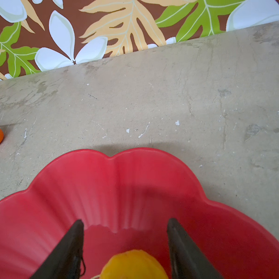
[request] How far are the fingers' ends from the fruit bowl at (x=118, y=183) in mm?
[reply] 65
